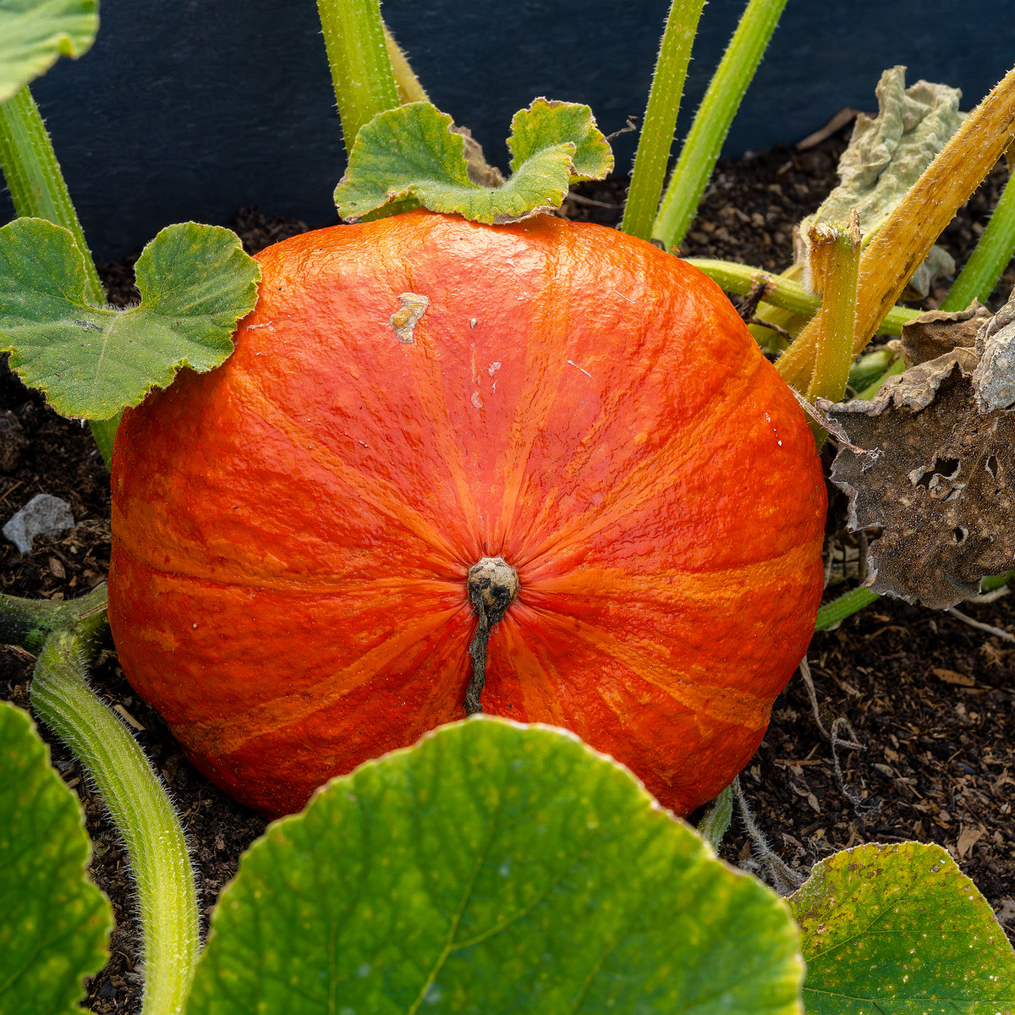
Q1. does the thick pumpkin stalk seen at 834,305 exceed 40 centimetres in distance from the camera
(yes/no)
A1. Yes

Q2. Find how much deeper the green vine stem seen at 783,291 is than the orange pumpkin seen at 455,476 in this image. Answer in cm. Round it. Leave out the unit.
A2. 16

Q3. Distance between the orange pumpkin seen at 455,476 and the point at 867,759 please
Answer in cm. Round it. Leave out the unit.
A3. 26

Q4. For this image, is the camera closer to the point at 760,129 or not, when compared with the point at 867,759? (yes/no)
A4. No

